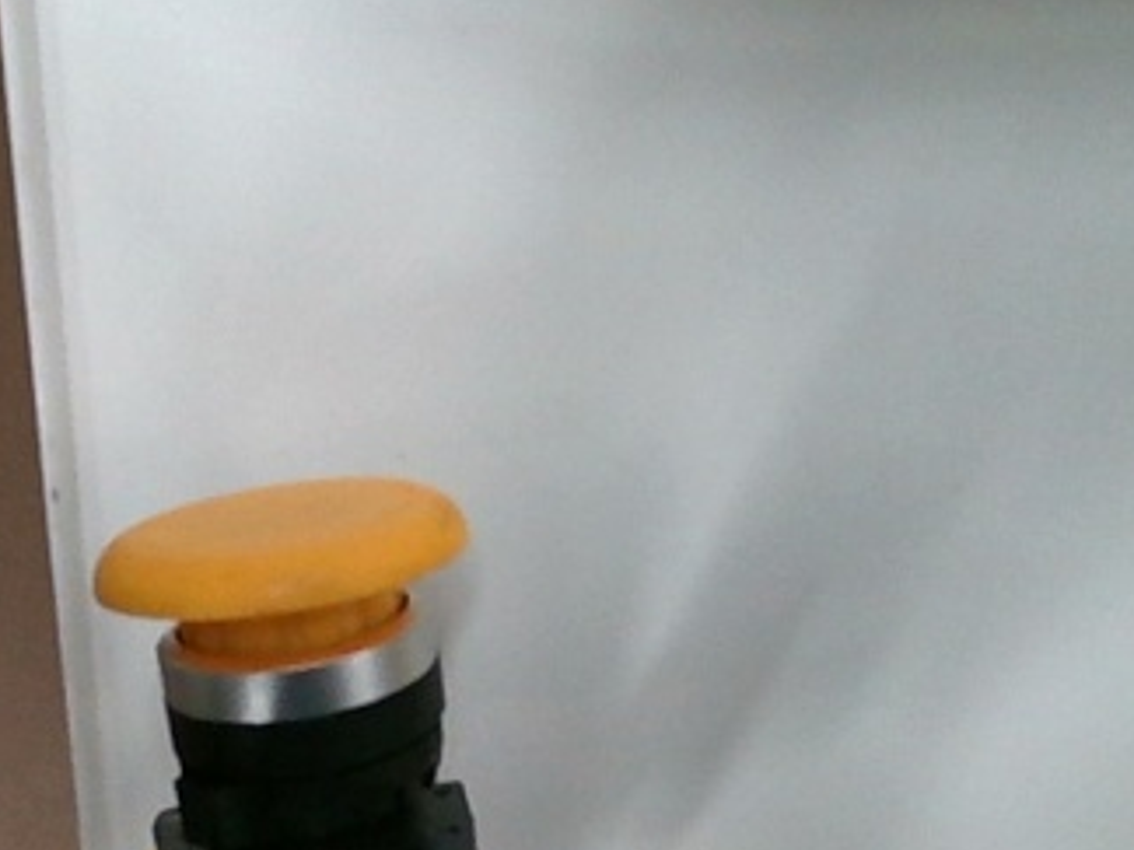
Need depth of the yellow button at <278, 575> from the camera. (Unit: cm) No need to be exact. Just the number.
=> 14
Need the yellow button at <278, 575>'s length. (Unit: cm) No need to be exact. Just the number.
=> 4
